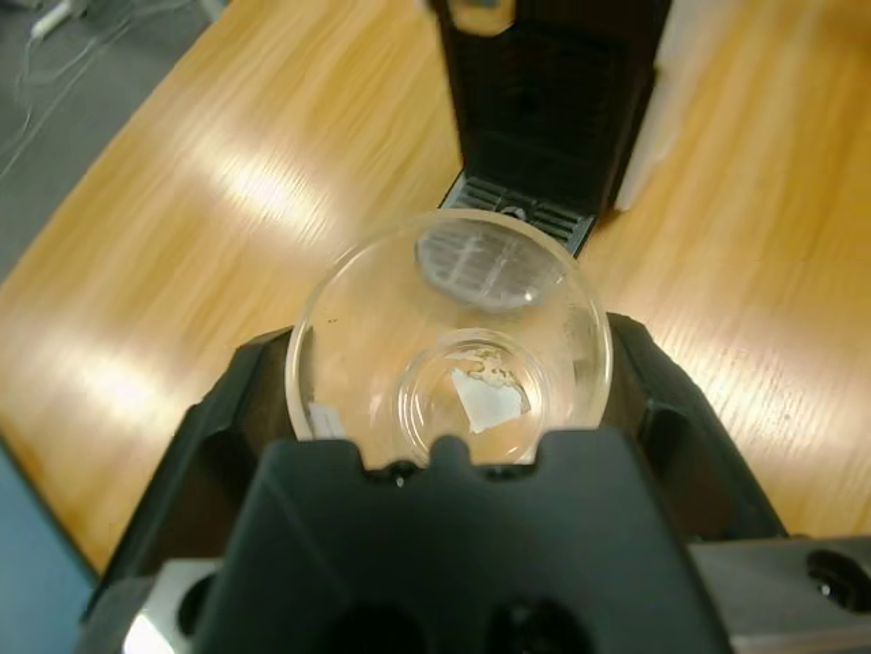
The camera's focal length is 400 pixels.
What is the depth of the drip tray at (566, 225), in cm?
22.9
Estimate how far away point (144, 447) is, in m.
0.254
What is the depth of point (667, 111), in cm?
17.6
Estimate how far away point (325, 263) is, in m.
0.270
